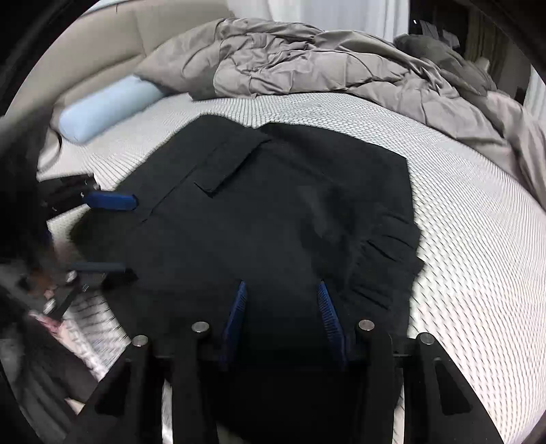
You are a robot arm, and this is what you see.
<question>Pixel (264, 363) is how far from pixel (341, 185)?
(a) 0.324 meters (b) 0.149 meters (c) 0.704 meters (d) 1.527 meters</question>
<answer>b</answer>
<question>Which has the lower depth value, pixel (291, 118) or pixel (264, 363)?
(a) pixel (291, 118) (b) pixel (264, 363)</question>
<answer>b</answer>
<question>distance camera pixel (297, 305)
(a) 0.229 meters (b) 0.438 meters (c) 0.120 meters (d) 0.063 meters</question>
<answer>c</answer>
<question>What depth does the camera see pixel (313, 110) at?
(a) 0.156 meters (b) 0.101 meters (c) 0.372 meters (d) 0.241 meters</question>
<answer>c</answer>
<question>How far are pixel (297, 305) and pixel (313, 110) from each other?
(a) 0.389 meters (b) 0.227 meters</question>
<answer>a</answer>
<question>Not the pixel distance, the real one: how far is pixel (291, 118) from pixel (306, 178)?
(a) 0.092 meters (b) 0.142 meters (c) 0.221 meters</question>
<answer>c</answer>
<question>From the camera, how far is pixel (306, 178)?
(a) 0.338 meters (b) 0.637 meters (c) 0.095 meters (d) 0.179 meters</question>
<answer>d</answer>
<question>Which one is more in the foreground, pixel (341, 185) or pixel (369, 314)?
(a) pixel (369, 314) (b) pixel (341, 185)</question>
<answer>a</answer>
